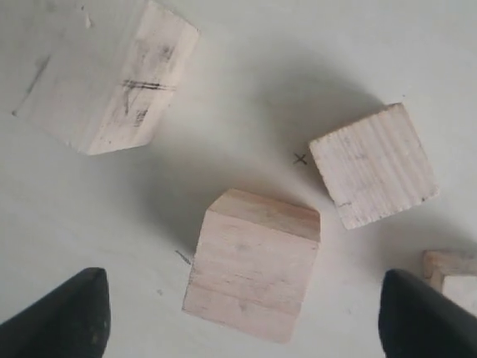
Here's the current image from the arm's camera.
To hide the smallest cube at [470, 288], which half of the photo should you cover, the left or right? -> Right
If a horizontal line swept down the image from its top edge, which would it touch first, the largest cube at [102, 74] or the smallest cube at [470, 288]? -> The largest cube
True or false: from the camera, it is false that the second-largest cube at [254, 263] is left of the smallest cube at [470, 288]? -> False
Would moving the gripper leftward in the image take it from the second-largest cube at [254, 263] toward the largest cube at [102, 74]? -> Yes
